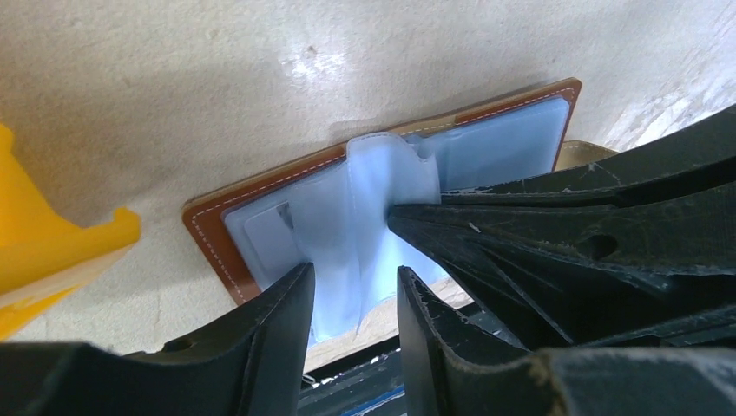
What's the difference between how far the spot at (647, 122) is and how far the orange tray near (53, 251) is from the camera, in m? around 0.154 m
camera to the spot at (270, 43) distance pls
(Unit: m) around 0.101 m
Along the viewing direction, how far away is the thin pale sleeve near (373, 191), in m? around 0.142 m
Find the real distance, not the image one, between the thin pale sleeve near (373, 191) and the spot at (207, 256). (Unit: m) around 0.063 m
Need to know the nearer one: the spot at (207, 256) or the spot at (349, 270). the spot at (207, 256)
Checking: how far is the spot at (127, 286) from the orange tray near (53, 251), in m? around 0.071 m
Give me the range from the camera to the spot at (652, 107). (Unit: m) around 0.212 m
